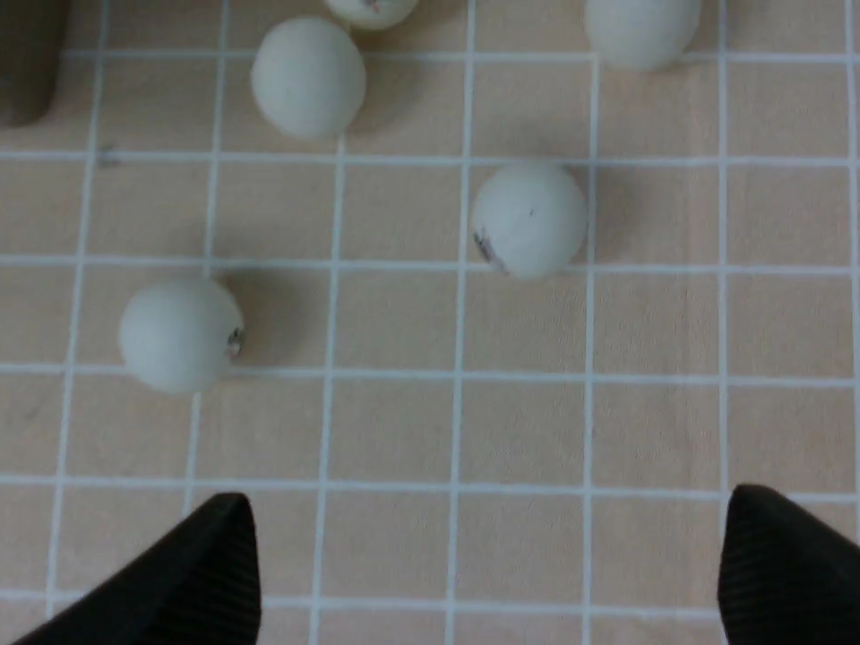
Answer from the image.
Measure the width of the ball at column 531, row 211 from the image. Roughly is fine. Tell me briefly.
Best guess: 4 centimetres.
